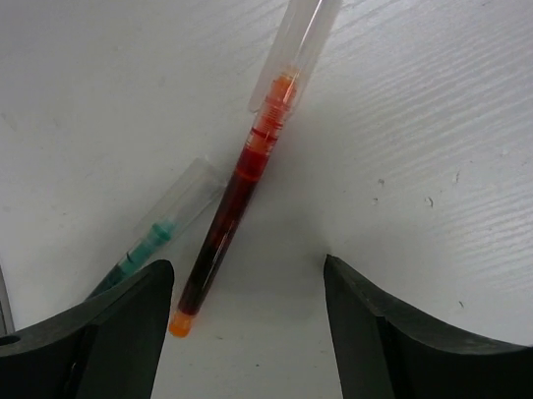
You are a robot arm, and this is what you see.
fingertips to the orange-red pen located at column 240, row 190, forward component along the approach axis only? ~1.7 cm
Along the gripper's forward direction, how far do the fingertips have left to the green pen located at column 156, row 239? ~1.3 cm
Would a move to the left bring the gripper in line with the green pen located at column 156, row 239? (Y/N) Y
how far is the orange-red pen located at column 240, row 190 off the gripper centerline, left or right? left: 0.2 cm
